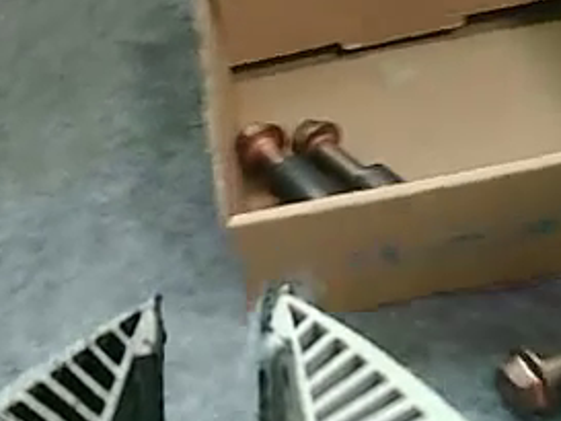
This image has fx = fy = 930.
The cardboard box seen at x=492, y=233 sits 28.1 centimeters from the camera.
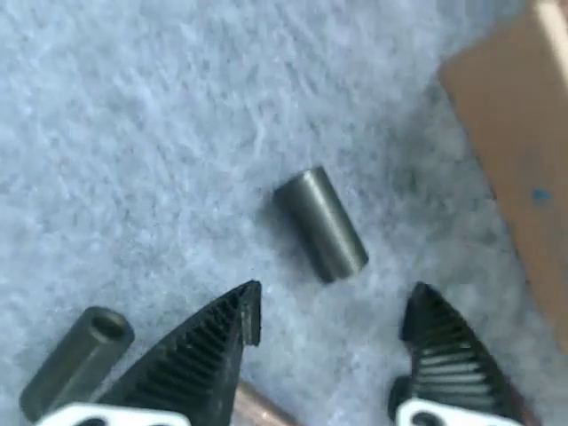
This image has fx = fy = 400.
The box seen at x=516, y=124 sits 10.8 centimeters from the camera.
